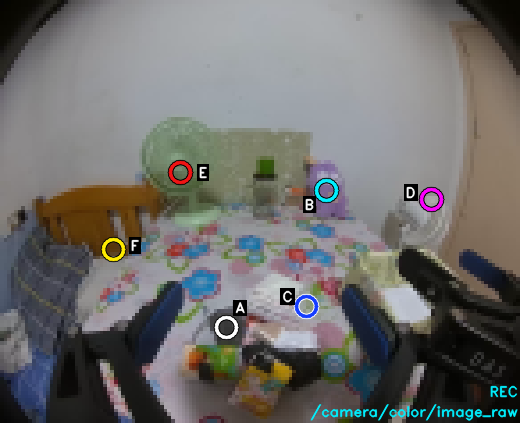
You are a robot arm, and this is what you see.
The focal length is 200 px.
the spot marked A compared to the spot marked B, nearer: spot marked A
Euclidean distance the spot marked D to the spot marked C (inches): 31.9
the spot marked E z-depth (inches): 18.6
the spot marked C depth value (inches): 12.8
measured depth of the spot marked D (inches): 26.1
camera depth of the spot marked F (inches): 29.8
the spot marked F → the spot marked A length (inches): 33.0
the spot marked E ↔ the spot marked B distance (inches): 18.2
